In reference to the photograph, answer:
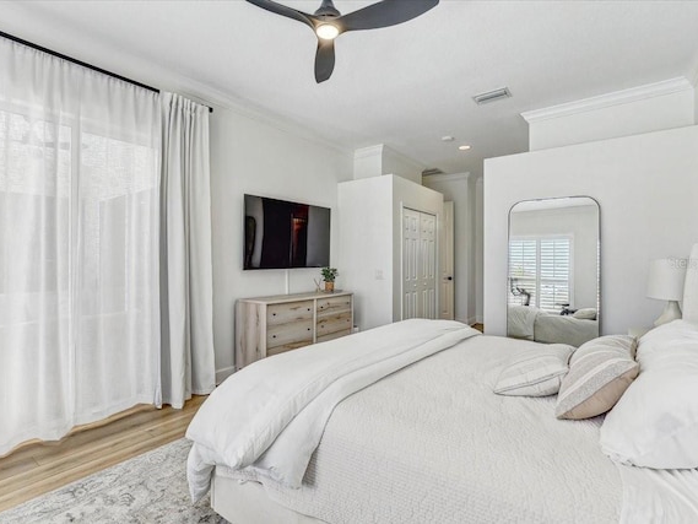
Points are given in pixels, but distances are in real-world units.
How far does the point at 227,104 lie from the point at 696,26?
11.9 ft

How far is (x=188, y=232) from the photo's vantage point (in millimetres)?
3261

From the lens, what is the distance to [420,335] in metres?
2.36

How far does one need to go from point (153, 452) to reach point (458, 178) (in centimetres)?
622

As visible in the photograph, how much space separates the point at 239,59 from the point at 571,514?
3.26 m

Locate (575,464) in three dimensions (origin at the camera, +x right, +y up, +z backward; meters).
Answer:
(0.63, -0.57, -1.09)

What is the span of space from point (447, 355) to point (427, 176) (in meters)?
5.44

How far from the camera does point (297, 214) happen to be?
4359 millimetres

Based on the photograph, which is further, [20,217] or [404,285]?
[404,285]

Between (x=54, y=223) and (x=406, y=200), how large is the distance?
387cm

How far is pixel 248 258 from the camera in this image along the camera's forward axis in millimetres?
3882

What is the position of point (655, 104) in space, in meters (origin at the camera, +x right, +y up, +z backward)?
(2.73, 1.40, -3.51)

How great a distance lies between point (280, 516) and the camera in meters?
1.46

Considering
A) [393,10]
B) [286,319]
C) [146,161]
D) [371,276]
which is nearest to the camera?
[393,10]

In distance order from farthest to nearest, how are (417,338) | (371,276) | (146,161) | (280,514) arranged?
1. (371,276)
2. (146,161)
3. (417,338)
4. (280,514)

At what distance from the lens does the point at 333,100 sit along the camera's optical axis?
3.71 m

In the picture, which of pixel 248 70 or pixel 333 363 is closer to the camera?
pixel 333 363

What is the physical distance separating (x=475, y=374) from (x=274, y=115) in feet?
11.0

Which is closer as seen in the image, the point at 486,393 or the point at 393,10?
the point at 486,393

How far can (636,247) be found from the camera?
3361 millimetres

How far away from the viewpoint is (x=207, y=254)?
341cm

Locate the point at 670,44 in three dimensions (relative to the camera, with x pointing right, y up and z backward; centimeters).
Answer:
(229, 155, -282)

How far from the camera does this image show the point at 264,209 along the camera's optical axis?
3990 millimetres
